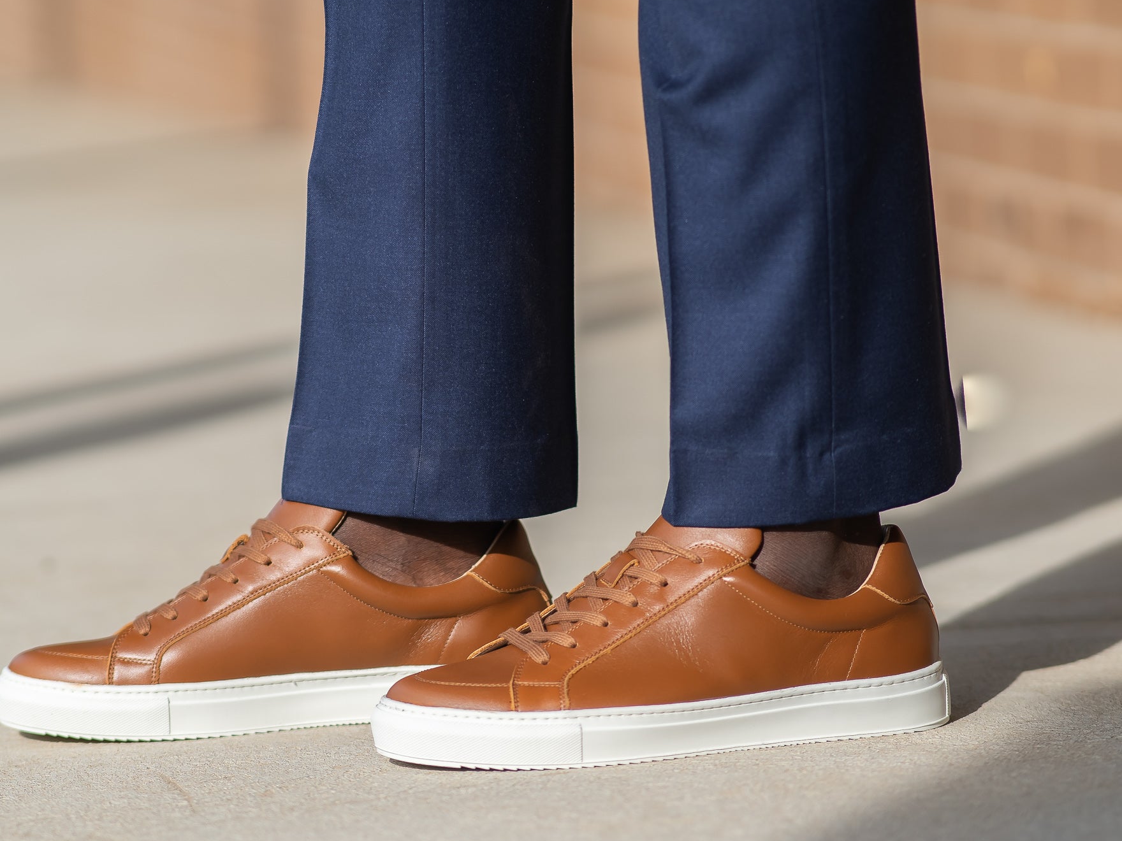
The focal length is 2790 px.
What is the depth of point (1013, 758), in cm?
141.8
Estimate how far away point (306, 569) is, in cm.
152.8
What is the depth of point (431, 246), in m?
1.508
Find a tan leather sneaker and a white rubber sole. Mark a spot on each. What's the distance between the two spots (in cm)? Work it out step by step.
Tan leather sneaker: pixel (678, 666), depth ≈ 143.2 cm
White rubber sole: pixel (660, 724), depth ≈ 142.9 cm
Difference in the image plane ≈ 3.1 cm
Depth difference = 143.2 - 142.9 = 0.3 cm
Total distance = sqrt(difference in the image plane^2 + depth difference^2) = sqrt(3.1^2 + 0.3^2) = 3.1 cm
